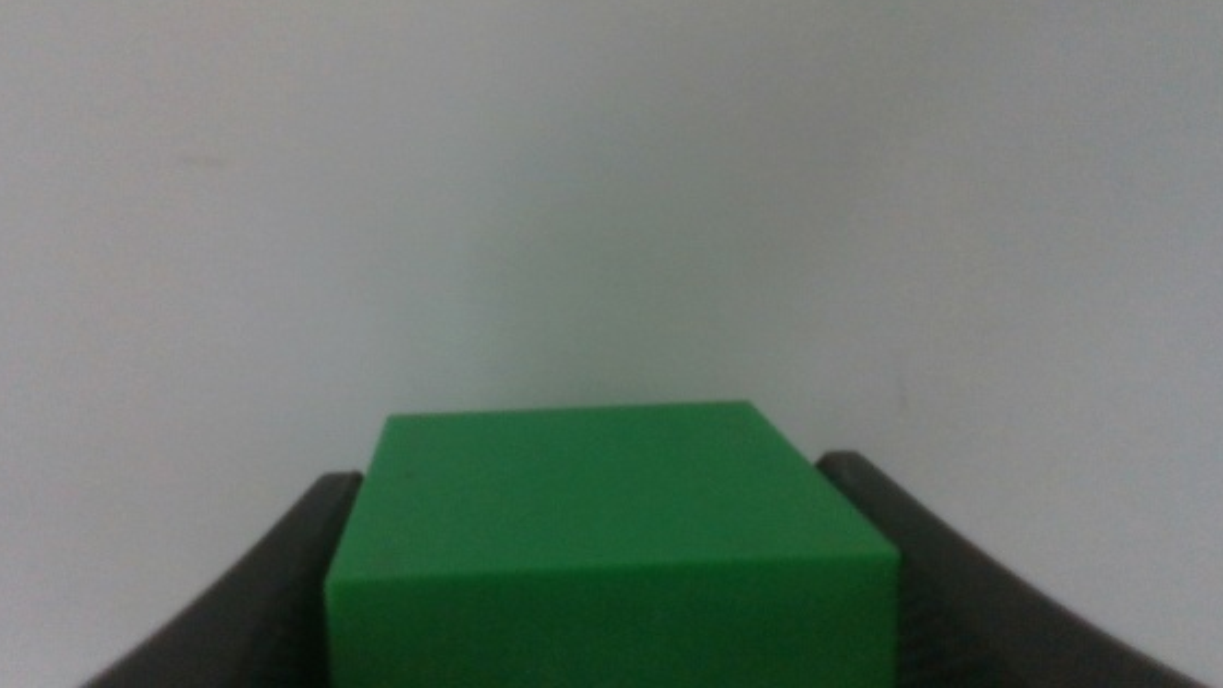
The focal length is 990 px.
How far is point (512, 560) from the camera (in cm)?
9.3
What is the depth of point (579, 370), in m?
0.152
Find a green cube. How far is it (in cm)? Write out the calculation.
Pixel: (603, 547)
Edges: (341, 544), (889, 544)
Span in the image = 889 − 341 = 548 px
True span ≈ 5.2 cm
Distance from the camera = focal length × true span / span in the image = 990 × 5.2 / 548 = 9.4 cm
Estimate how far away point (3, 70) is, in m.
0.134
